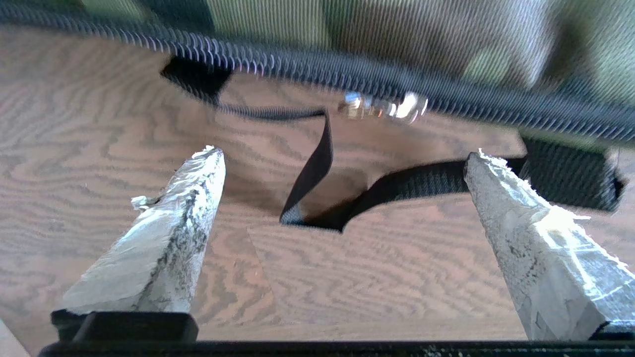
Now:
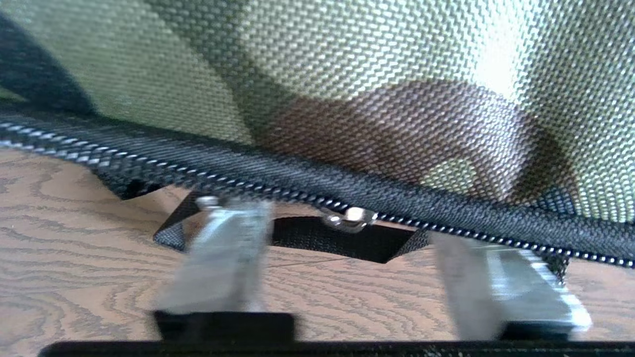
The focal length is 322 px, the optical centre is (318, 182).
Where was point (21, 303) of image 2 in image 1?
[95, 253]
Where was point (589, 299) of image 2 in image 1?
[626, 248]
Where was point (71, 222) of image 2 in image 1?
[134, 180]
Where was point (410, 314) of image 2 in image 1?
[443, 263]
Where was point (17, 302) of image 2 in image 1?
[91, 253]
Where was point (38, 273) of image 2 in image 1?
[108, 227]
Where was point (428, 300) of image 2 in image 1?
[461, 250]
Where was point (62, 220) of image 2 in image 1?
[127, 178]
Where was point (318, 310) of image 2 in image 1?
[355, 260]
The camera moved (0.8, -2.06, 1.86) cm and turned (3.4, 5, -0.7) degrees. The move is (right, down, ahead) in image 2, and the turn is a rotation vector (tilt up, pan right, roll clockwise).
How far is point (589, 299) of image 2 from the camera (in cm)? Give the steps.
Same point in image 1: (626, 248)
Lens distortion: small
With the camera's turn undone = (626, 248) rotated by (-3.4, -5, 0.7) degrees = (579, 266)
Disparity in y = 266 − 299 = -33 px
Pixels from centre = 266 − 182 = 84 px
Depth = (focal length × move down − pixels from centre × move ahead) / disparity = (322 × (-2.06) − 84 × 1.86) / (-33) = (-663.32 − 156.24) / (-33) = -819.56 / (-33) = 24.8 cm
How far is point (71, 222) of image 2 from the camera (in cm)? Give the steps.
Same point in image 1: (134, 180)
Lens distortion: small
With the camera's turn undone = (134, 180) rotated by (-3.4, -5, 0.7) degrees = (94, 197)
Disparity in y = 197 − 222 = -25 px
Pixels from centre = 197 − 182 = 15 px
Depth = (focal length × move down − pixels from centre × move ahead) / disparity = (322 × (-2.06) − 15 × 1.86) / (-25) = (-663.32 − 27.9) / (-25) = -691.22 / (-25) = 27.6 cm
